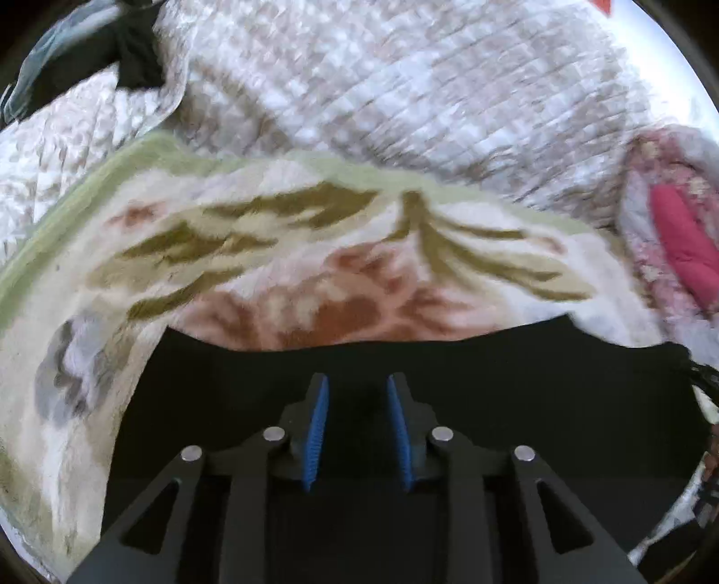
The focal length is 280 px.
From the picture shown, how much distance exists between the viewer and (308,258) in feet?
0.741

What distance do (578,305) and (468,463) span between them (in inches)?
10.55

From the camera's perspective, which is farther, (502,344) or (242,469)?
(502,344)

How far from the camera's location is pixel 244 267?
0.644 feet

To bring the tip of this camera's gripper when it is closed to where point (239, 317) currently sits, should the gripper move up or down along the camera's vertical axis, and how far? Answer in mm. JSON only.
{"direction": "up", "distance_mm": 28}

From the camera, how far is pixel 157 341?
13.3cm

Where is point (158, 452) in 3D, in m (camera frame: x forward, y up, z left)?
(0.096, -0.070, 0.096)

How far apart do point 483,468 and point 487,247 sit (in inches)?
10.05

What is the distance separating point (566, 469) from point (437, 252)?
22.1 cm

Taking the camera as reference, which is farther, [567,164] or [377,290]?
[567,164]

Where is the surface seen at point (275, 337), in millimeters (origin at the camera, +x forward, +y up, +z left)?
(177, -19, 53)

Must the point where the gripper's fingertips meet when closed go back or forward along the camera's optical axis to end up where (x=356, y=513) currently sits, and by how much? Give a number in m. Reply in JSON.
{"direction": "back", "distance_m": 0.030}

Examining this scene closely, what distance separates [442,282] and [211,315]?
0.600ft

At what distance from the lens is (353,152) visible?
351 mm

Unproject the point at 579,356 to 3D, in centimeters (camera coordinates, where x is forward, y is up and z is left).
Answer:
(17.1, -3.9, -18.5)

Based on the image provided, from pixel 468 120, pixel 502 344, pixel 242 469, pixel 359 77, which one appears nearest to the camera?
pixel 242 469

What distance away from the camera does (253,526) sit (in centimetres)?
4.3

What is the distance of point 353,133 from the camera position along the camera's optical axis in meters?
0.330

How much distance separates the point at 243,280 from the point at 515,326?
0.713 feet

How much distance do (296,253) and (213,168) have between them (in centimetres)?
19.8

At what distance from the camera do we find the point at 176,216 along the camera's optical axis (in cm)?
18.6

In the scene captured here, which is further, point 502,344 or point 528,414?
point 502,344

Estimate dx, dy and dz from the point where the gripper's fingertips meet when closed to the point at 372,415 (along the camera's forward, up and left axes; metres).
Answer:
(0.004, -0.020, -0.009)

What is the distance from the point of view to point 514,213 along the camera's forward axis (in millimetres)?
331

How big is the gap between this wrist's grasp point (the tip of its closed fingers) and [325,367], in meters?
0.027

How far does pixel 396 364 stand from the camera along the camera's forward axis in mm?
158

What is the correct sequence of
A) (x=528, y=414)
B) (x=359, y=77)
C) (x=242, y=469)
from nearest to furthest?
(x=242, y=469)
(x=528, y=414)
(x=359, y=77)
